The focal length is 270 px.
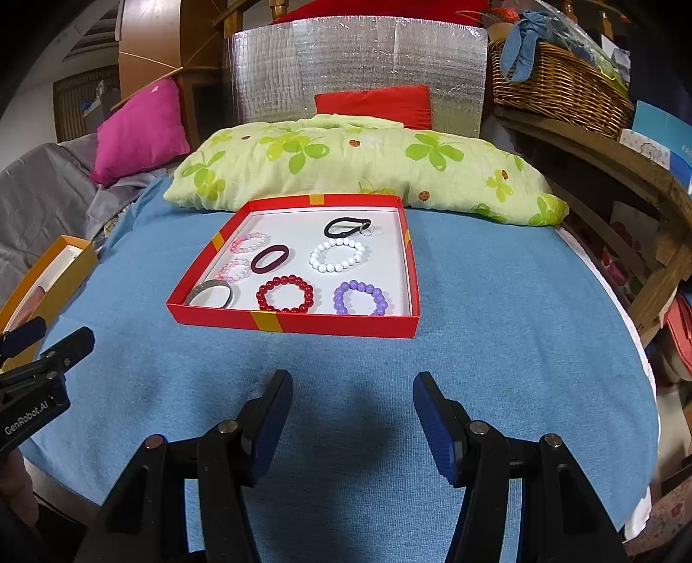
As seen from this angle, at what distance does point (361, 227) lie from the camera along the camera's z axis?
1.192ft

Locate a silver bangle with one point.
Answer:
(210, 295)

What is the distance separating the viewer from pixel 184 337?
0.812 ft

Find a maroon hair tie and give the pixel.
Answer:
[270,258]

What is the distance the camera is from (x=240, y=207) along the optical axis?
1.325 feet

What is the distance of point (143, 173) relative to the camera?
58.3 cm

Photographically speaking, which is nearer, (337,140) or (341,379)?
(341,379)

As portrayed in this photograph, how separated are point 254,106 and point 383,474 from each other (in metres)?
1.200

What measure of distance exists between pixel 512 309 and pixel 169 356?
0.383m

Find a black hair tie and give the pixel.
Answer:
(344, 228)

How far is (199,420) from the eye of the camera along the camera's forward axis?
7.28 inches

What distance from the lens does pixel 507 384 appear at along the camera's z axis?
201mm

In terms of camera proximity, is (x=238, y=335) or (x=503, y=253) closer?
(x=238, y=335)

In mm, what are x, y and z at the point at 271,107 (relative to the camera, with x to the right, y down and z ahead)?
(-316, -792, 815)

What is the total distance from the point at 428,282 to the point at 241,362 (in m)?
0.220

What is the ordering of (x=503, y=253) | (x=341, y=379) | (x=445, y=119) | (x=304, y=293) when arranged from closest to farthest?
(x=341, y=379) < (x=304, y=293) < (x=503, y=253) < (x=445, y=119)

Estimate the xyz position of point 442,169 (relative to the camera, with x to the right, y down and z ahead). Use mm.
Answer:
(151, -225, 379)

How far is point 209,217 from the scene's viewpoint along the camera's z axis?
18.29 inches

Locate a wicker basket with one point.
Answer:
(557, 86)

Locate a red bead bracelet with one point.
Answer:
[285,293]

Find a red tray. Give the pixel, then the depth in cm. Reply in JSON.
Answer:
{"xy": [298, 324], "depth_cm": 23.9}

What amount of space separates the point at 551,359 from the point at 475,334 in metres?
0.094

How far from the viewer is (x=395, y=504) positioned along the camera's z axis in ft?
0.472
